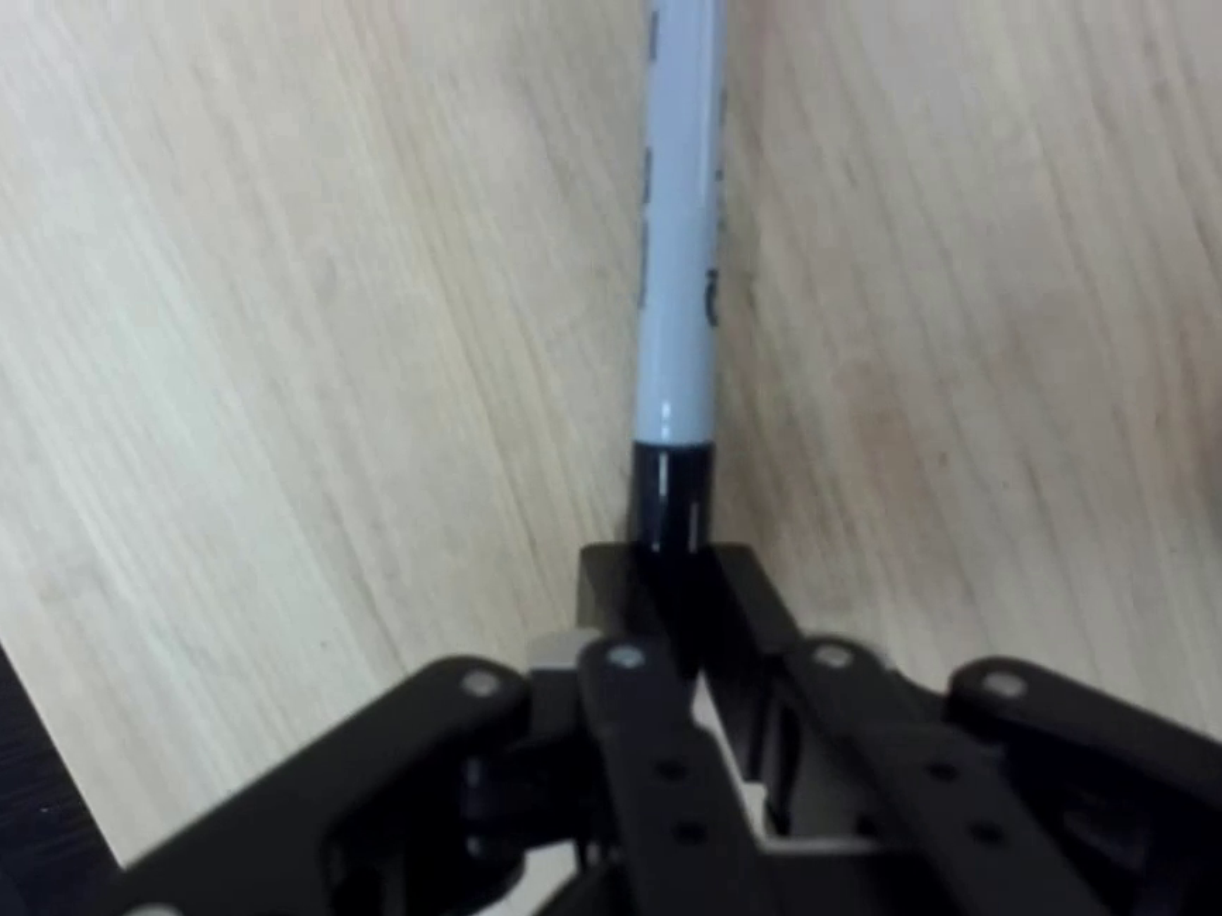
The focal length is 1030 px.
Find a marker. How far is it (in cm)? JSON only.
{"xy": [682, 164], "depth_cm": 15.3}
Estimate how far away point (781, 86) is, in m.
0.161
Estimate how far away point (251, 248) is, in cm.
17.0
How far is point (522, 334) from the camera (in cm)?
17.1
